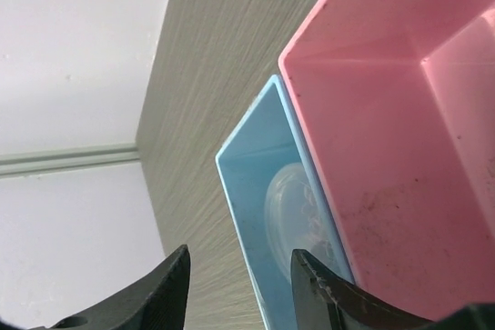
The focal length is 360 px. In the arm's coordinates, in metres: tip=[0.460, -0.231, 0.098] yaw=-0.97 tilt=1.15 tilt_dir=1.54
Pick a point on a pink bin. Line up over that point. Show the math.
Pink bin: pixel (414, 85)
Going straight down, the gripper lands at: (300, 240)
Offset right in the picture: about 0.021 m
Offset up in the picture: about 0.068 m
Picture right, in the arm's axes = (cos(yaw), sin(yaw)) = (cos(-0.97), sin(-0.97)) = (0.565, -0.825)
Picture up, in the arm's axes = (-sin(yaw), cos(yaw)) = (0.825, 0.565)
Move = offset right * picture right + offset up * picture up = 0.021 * (0.565, -0.825) + 0.068 * (0.825, 0.565) = (0.068, 0.021) m
Goal = tip + move = (0.460, -0.231) + (0.068, 0.021) = (0.528, -0.210) m
Length of the move = sqrt(0.068^2 + 0.021^2) = 0.071 m
Lined up already (within 0.02 m)? 0.071 >= 0.02, so no
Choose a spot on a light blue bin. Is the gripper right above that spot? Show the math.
Light blue bin: pixel (267, 141)
Going straight down, the gripper lands at: (300, 240)
Offset right in the picture: about -0.034 m
Offset up in the picture: about 0.041 m
Picture right, in the arm's axes = (cos(yaw), sin(yaw)) = (cos(-0.97), sin(-0.97)) = (0.565, -0.825)
Picture up, in the arm's axes = (-sin(yaw), cos(yaw)) = (0.825, 0.565)
Move = offset right * picture right + offset up * picture up = -0.034 * (0.565, -0.825) + 0.041 * (0.825, 0.565) = (0.015, 0.051) m
Goal = tip + move = (0.460, -0.231) + (0.015, 0.051) = (0.475, -0.180) m
Length of the move = sqrt(0.015^2 + 0.051^2) = 0.053 m
Lined up (within 0.02 m)? 0.053 >= 0.02, so no
